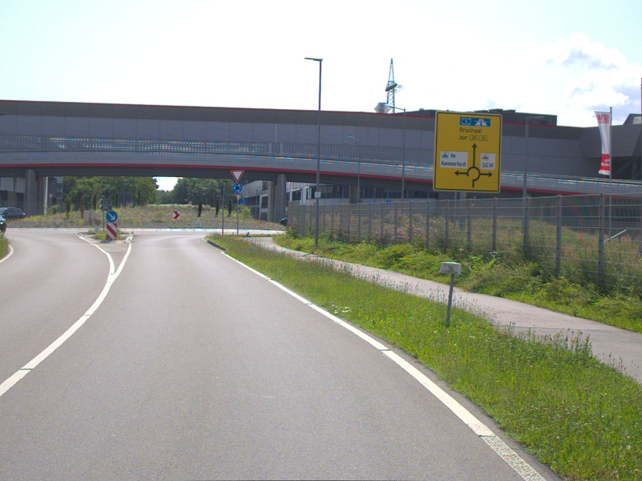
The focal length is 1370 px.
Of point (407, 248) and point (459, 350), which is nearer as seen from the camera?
point (459, 350)

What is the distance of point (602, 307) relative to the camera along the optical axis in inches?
916

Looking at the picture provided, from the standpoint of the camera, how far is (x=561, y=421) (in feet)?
30.6

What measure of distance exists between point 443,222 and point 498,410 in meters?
28.9

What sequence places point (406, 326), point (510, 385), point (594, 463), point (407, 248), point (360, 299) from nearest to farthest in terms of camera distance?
1. point (594, 463)
2. point (510, 385)
3. point (406, 326)
4. point (360, 299)
5. point (407, 248)

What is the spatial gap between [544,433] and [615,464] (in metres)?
1.18

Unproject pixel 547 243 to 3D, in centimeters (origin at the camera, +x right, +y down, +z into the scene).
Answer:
(481, 6, 2923)

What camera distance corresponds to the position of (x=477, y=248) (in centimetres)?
3503

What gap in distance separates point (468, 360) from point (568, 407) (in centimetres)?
327

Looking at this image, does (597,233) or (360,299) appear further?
(597,233)

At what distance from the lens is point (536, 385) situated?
1174cm

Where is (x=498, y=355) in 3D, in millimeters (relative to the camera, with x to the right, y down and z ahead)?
(1790, 1159, 13937)

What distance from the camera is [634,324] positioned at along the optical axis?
20.6 meters

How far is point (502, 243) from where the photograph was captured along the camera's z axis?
106ft

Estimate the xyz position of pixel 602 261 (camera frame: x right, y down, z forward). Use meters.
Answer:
(5.21, 0.38, 25.54)

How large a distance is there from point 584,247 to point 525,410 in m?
16.8

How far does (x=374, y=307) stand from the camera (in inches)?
801

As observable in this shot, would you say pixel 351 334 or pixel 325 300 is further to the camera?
pixel 325 300

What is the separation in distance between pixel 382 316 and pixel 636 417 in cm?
905

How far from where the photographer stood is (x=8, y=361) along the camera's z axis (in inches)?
553

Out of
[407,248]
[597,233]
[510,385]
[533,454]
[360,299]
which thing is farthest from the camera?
[407,248]

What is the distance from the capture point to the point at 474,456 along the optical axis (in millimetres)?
8624

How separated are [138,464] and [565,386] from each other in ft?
15.6
